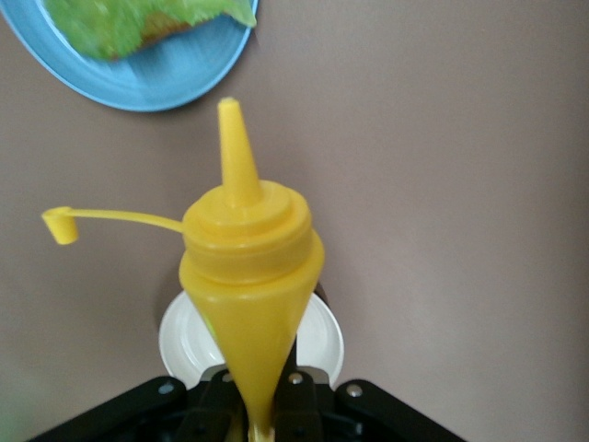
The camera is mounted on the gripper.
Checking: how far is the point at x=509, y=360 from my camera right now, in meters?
0.438 m
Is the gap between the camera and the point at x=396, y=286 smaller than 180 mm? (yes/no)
no
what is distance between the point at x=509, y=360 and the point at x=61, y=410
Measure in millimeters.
571 mm
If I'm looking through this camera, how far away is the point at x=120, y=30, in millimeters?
261 mm
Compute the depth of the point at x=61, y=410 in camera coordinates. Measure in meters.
0.453 m
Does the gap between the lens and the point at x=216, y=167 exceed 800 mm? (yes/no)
no
